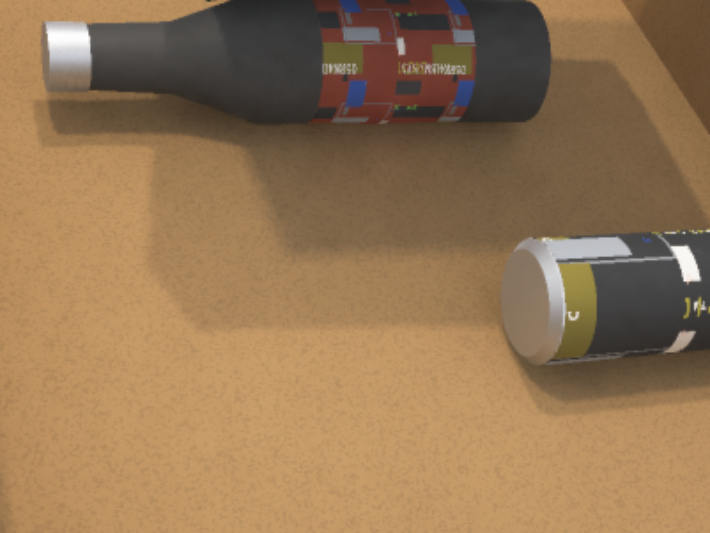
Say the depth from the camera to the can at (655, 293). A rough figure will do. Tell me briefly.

Maybe 52 cm.

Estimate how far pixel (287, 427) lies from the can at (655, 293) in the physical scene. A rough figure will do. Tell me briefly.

Just about 16 cm.

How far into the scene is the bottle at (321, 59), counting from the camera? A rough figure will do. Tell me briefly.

The bottle at (321, 59) sits about 58 cm away.

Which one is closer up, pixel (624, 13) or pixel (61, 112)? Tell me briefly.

I'd say pixel (61, 112).

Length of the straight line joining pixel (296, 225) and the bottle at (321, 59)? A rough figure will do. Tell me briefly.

The distance is about 8 cm.

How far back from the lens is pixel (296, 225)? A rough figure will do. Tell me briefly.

I'd say 57 cm.

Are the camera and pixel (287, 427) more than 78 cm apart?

No

